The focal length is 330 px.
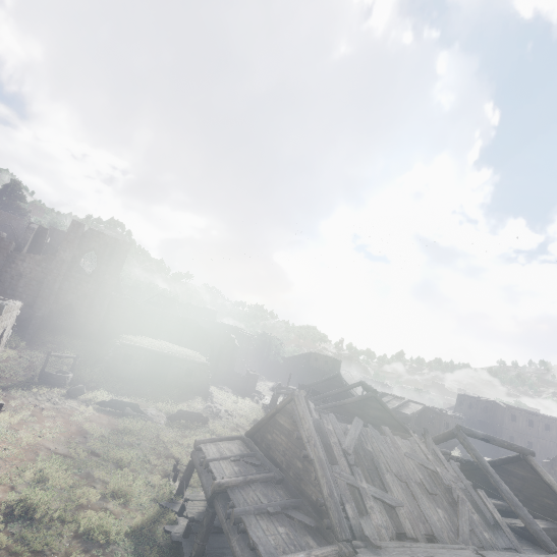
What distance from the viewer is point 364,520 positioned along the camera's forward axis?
382 inches

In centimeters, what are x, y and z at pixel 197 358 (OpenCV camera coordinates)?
(-774, 767, 3010)

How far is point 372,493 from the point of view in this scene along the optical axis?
10.7m

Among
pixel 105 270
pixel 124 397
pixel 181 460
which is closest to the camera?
pixel 181 460

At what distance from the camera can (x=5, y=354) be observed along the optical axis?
21954 mm

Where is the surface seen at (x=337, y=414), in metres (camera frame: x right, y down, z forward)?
(4.71, 11.17, 26.37)

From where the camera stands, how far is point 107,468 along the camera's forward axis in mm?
15095

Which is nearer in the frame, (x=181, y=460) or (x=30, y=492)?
(x=30, y=492)

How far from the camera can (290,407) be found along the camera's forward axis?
13343mm

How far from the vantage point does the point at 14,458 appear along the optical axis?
13.0 metres

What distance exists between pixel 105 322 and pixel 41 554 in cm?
2652

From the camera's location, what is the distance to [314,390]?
32.4 m

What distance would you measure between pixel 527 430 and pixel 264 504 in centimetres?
4897

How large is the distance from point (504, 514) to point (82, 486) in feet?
68.9

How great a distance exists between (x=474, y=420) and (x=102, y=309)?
163 ft

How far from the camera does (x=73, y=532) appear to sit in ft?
34.6

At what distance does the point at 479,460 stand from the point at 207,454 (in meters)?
12.4

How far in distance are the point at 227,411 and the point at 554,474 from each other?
31.5m

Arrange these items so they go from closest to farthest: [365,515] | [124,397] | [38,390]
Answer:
[365,515] → [38,390] → [124,397]

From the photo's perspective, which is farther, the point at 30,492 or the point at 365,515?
the point at 30,492

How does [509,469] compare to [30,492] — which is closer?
[30,492]

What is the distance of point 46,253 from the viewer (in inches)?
1798

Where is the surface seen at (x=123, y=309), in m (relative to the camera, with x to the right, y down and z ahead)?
(-16.68, 3.39, 34.09)
